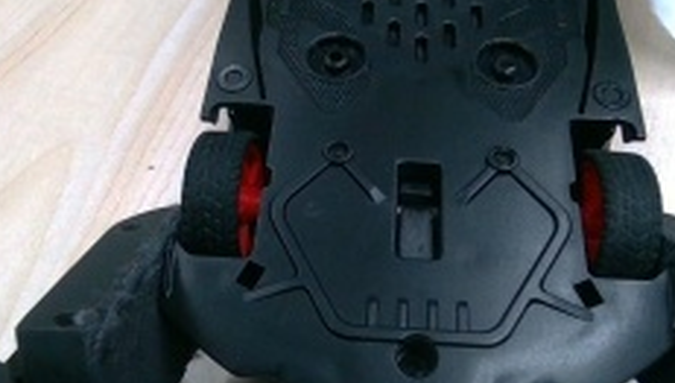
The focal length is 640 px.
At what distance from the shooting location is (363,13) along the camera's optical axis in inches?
3.79

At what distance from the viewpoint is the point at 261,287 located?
0.07m

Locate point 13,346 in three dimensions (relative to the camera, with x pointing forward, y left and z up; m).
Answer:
(0.120, 0.061, -0.029)

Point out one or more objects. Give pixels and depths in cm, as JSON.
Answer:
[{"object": "toy car", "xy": [422, 100], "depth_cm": 8.7}]

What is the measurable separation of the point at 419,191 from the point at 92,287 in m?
0.04

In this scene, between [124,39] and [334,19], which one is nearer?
[334,19]

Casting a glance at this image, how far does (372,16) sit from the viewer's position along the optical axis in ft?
0.31

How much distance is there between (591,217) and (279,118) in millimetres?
43

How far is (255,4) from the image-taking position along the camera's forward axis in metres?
0.10

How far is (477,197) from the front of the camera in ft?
0.26

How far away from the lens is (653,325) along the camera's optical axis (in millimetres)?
73

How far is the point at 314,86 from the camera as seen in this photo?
89 millimetres

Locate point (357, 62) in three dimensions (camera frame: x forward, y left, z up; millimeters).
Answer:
(91, -3, 18)

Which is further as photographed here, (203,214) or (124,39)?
(124,39)

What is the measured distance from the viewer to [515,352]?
0.07 meters

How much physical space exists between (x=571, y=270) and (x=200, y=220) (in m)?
0.05

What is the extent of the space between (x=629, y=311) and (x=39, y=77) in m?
0.14

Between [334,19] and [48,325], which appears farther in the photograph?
[334,19]
